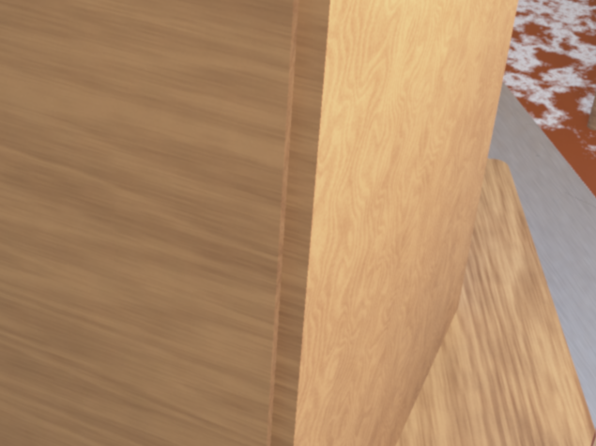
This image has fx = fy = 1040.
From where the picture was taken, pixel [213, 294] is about 12.3 in away.
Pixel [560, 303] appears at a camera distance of 26.7 in.
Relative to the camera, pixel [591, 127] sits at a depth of 82.4 in.
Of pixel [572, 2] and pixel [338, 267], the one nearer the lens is pixel [338, 267].
